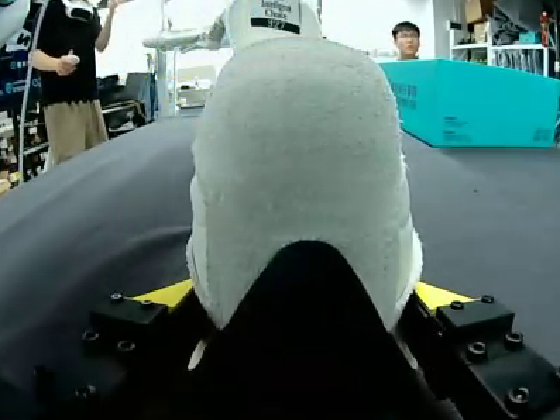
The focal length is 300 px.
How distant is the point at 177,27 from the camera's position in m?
1.664

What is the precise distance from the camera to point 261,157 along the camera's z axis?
0.070m

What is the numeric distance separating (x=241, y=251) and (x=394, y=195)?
0.142 feet

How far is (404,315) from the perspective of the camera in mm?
95

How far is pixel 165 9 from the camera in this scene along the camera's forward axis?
5.691 ft

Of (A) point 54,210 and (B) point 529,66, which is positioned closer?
(A) point 54,210

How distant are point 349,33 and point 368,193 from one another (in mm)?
4890

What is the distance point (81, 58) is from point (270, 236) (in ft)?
5.531

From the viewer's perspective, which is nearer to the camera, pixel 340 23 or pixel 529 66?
pixel 529 66

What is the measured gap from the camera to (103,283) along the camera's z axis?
0.159 m

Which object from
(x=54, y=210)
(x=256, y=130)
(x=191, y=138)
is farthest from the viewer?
(x=191, y=138)

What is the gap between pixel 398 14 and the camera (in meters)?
3.800

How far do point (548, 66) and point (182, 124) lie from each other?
3422 millimetres

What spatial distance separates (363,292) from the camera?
0.074 metres

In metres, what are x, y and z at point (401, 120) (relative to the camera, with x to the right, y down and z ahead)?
(0.238, -0.173, 0.529)

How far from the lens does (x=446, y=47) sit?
387.9cm

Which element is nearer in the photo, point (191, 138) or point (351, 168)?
point (351, 168)

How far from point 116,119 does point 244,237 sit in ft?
7.187

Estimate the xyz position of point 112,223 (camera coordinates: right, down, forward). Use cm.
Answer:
(-14.9, 1.6, 23.3)

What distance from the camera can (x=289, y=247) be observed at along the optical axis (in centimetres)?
7.4

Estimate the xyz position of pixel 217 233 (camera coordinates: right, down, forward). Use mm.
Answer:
(-16, 6, 78)

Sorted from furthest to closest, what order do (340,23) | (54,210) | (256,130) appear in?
(340,23), (54,210), (256,130)

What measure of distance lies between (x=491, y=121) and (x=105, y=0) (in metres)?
6.084
